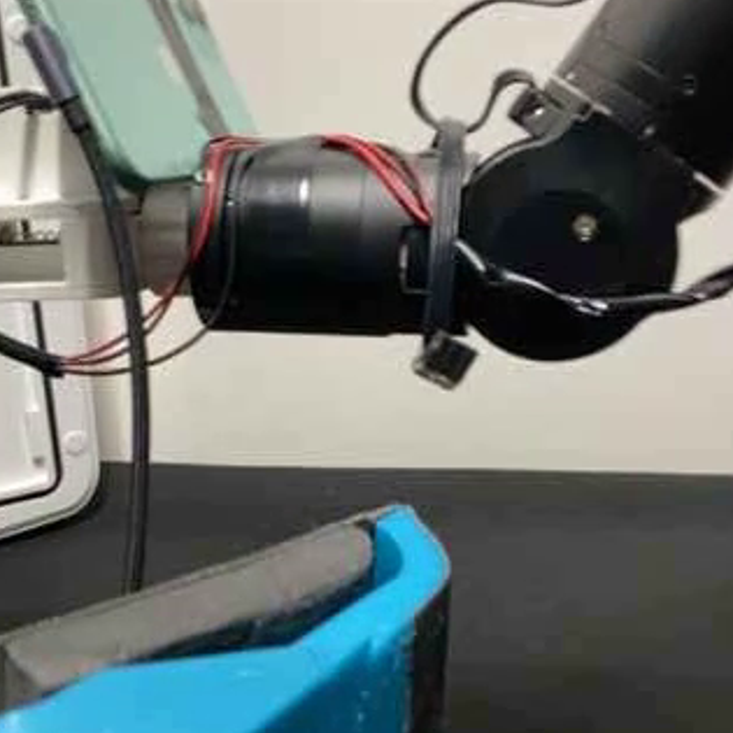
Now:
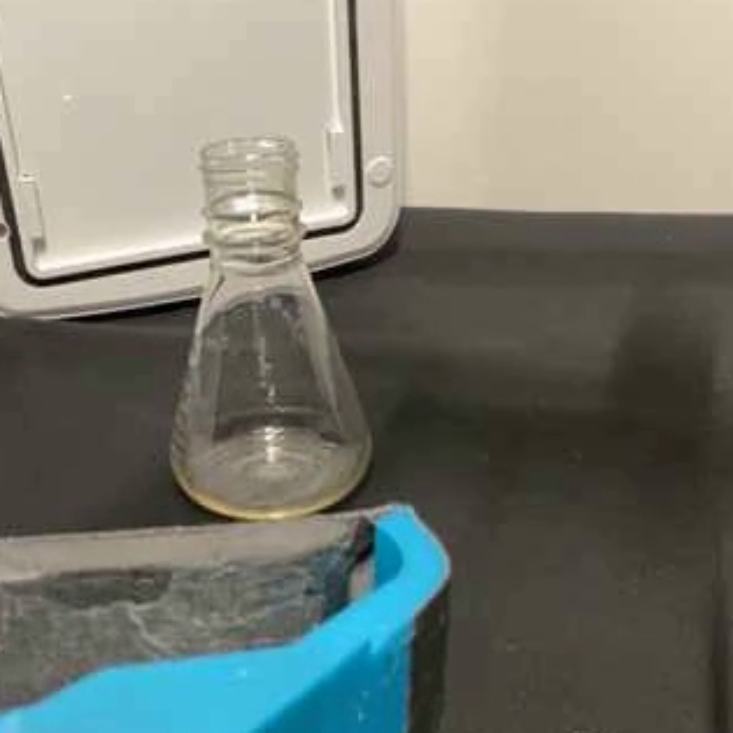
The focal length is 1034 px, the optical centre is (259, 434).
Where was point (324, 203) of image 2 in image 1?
[26, 472]
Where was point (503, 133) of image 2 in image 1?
[195, 401]
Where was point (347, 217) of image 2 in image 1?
[48, 483]
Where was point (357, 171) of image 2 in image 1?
[54, 443]
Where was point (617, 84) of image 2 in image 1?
[281, 363]
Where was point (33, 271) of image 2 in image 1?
out of view
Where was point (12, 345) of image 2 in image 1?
out of view
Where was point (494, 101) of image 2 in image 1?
[184, 374]
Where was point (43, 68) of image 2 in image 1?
out of view
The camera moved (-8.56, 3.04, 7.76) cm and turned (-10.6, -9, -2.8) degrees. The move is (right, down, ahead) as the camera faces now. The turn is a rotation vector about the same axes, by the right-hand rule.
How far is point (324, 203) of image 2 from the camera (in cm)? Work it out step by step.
In image 1: (26, 472)
Lens distortion: small
Without the rotation = (26, 472) rotated by (10.6, 9, 2.8) degrees = (194, 273)
Parallax in x = 194 - 324 = -130 px
Pixels from centre = 194 - 259 = -65 px
Depth = (focal length · move right - pixels from centre · move ahead) / parallax = (1034 · (-8.56) - (-65) · 7.76) / (-130) = (-8851.04 - (-504.4)) / (-130) = -8346.64 / (-130) = 64.2 cm
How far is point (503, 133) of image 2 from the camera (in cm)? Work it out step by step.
In image 1: (195, 401)
Lens distortion: small
Without the rotation = (195, 401) rotated by (10.6, 9, 2.8) degrees = (365, 206)
Parallax in x = 365 - 503 = -138 px
Pixels from centre = 365 - 259 = 106 px
Depth = (focal length · move right - pixels from centre · move ahead) / parallax = (1034 · (-8.56) - 106 · 7.76) / (-138) = (-8851.04 - 822.56) / (-138) = -9673.6 / (-138) = 70.1 cm
